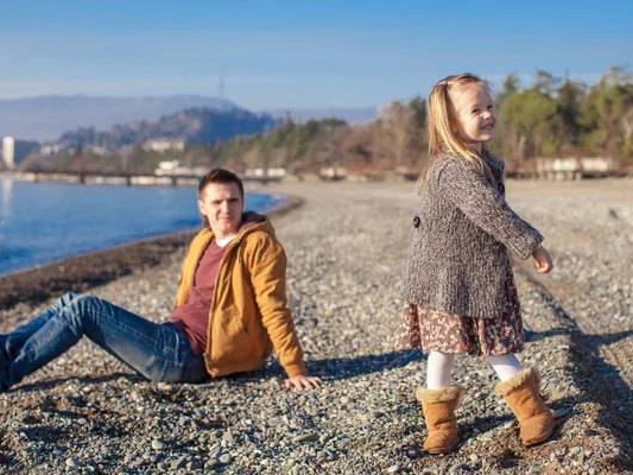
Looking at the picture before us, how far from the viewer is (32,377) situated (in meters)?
5.81

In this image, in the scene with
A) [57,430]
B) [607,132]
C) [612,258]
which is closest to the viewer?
[57,430]

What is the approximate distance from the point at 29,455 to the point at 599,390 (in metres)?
3.15

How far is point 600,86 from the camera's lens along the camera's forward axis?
70341 mm

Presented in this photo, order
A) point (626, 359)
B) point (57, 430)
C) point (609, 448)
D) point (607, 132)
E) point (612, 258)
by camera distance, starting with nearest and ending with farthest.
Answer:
point (609, 448)
point (57, 430)
point (626, 359)
point (612, 258)
point (607, 132)

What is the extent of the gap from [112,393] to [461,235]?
104 inches

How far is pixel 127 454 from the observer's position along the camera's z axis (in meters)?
4.01

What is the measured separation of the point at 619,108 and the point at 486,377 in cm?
6464

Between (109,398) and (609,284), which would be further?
(609,284)

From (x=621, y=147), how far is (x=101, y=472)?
66226 millimetres

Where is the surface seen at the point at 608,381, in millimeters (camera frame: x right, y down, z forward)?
(1799, 888, 4817)

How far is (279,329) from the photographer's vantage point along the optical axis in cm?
503

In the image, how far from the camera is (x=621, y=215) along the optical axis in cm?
2147

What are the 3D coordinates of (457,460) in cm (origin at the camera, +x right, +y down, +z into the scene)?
(65, 102, 360)

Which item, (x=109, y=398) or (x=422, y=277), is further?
(x=109, y=398)

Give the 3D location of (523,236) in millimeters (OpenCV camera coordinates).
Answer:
(899, -3, 3407)

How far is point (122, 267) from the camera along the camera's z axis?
16.6 meters

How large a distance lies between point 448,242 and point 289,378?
2.07m

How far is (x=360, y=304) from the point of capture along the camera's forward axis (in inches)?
329

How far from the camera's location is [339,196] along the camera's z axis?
56557mm

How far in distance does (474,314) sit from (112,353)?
2.65 m

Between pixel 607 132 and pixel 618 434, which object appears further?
pixel 607 132

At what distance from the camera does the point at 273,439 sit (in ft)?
13.9
